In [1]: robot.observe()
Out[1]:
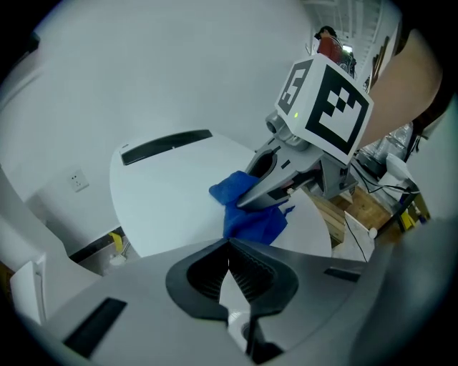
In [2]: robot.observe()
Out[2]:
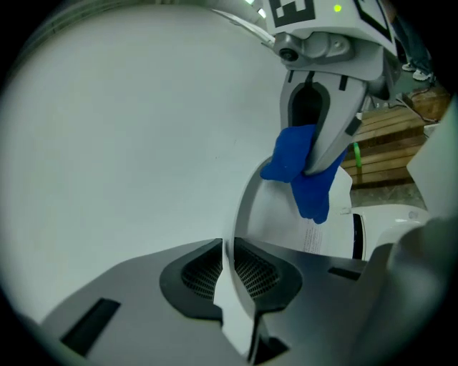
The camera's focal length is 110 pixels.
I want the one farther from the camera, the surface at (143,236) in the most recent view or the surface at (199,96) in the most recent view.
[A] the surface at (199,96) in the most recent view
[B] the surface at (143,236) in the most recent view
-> [A]
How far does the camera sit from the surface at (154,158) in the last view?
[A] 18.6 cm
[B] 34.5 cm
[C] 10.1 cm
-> [A]
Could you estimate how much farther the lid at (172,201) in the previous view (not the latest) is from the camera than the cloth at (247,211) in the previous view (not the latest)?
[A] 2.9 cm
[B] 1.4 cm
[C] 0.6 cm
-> [A]
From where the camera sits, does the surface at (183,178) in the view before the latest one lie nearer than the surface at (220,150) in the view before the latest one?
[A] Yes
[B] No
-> [A]
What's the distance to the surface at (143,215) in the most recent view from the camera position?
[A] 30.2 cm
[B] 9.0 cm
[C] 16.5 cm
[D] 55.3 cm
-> [C]
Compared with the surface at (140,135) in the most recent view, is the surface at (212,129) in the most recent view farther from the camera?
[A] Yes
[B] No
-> [A]
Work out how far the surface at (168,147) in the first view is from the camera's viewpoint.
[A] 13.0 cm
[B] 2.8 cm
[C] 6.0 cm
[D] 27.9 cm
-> [D]
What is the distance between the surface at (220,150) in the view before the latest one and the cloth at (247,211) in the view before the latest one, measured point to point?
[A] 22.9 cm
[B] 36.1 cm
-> [A]
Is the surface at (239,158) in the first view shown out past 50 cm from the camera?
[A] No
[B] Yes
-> [A]
